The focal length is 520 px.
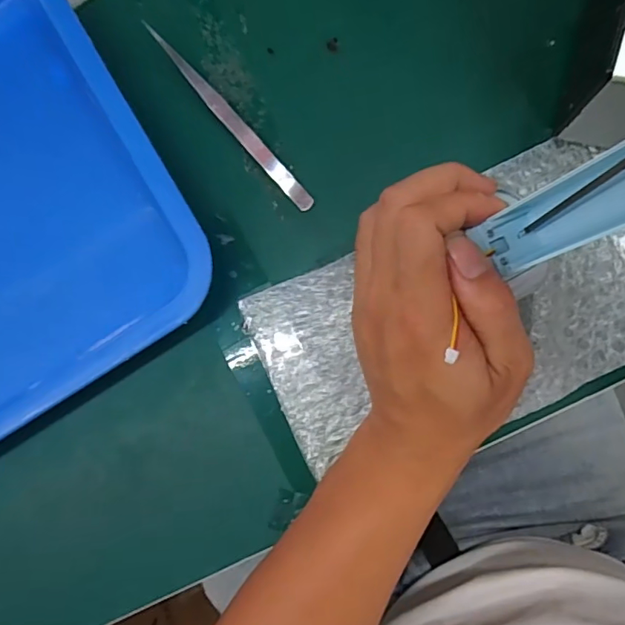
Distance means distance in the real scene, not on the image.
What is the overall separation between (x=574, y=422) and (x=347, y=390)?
0.232 metres

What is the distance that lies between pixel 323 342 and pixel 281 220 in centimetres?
7.5

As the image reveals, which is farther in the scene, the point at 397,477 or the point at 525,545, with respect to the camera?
the point at 525,545

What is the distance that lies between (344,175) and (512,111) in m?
0.097

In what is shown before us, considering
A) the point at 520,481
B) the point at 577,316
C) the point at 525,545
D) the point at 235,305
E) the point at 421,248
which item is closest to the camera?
the point at 421,248

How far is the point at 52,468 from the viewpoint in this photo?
322mm

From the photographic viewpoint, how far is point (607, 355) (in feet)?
0.909

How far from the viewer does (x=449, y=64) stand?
295mm

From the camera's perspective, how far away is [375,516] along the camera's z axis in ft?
0.815

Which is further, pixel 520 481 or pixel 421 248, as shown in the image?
pixel 520 481

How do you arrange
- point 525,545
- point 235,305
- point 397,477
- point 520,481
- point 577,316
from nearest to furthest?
point 397,477 → point 577,316 → point 235,305 → point 525,545 → point 520,481

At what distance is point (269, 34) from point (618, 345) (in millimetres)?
262

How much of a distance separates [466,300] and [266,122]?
0.556 ft

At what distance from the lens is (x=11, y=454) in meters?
0.321

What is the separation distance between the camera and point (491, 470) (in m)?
0.431

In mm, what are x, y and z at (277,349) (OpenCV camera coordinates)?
(-20, 22, 304)

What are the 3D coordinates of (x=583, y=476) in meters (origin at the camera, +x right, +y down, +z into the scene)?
(0.213, 0.128, 0.411)

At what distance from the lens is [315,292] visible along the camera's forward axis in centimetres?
29.8

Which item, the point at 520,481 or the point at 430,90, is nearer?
the point at 430,90

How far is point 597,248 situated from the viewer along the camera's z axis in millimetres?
276

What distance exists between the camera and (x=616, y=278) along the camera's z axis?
27.6 cm

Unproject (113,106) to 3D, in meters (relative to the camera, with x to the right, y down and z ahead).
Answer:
(-0.109, -0.113, 0.288)

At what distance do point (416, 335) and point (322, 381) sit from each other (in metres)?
0.099
